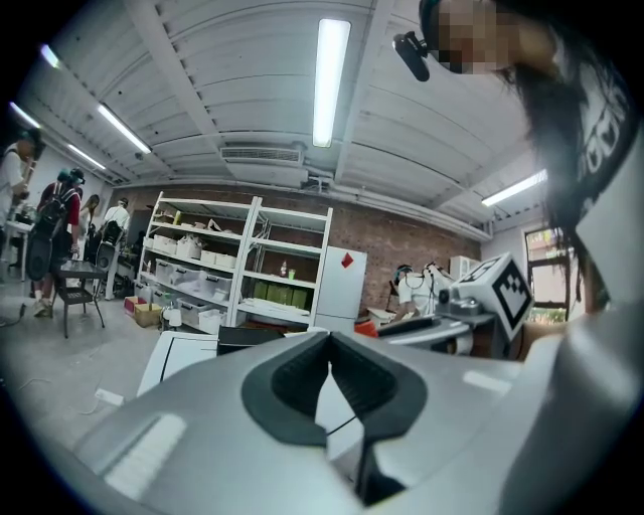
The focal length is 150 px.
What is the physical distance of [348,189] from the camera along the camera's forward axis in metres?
2.272

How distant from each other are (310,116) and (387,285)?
2808mm

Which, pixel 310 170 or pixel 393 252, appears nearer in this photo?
pixel 310 170

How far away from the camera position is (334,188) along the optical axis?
230.9 centimetres

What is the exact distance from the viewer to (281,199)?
262.4 cm

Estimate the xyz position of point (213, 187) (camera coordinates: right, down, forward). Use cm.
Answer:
(-229.5, -143.0, 255.1)

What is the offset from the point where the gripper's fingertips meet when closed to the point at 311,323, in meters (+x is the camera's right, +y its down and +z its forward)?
(-0.178, 0.750, 1.631)

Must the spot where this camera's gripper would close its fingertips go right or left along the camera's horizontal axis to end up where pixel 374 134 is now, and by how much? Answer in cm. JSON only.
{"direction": "right", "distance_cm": 62.2}

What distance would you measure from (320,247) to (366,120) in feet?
6.347

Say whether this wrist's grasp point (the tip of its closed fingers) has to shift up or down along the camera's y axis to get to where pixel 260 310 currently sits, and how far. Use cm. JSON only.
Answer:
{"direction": "down", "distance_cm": 59.3}

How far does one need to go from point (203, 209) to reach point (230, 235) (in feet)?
3.305

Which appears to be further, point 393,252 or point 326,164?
point 393,252

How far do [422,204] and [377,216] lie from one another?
1176 millimetres

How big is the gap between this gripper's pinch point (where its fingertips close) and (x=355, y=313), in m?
1.901

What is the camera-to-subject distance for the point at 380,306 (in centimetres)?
251.9

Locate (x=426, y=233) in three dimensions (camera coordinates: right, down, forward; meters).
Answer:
(2.066, -0.476, 2.776)

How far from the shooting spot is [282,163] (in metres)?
2.035

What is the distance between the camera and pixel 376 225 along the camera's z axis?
2.704 m

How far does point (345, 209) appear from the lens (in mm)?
2699

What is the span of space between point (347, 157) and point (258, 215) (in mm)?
1636

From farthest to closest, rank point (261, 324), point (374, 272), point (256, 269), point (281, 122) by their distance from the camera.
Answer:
point (374, 272) > point (256, 269) > point (261, 324) > point (281, 122)

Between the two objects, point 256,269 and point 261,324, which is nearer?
point 261,324

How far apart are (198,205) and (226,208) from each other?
0.541m

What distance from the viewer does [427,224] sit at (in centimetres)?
281.1

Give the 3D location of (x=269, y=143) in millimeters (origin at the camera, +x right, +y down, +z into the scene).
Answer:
(-866, -1751, 1937)

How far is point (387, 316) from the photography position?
2.075 meters

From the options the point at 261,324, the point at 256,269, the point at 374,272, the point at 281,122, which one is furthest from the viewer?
the point at 374,272
